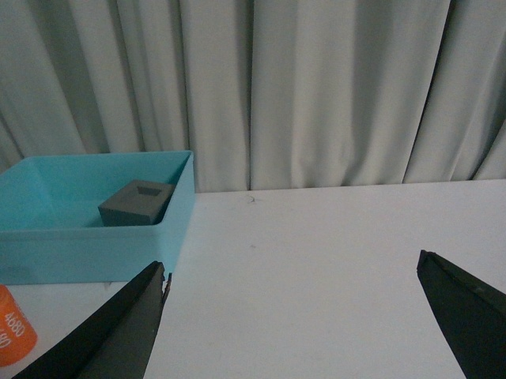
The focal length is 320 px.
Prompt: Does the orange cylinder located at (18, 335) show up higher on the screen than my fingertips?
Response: no

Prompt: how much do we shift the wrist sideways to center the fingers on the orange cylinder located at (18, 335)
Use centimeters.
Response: 26.6 to the left

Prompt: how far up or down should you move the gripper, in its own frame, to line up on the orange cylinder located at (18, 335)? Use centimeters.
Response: 23.7 down

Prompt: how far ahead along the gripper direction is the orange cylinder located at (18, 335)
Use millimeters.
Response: 141

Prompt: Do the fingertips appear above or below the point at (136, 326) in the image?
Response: above

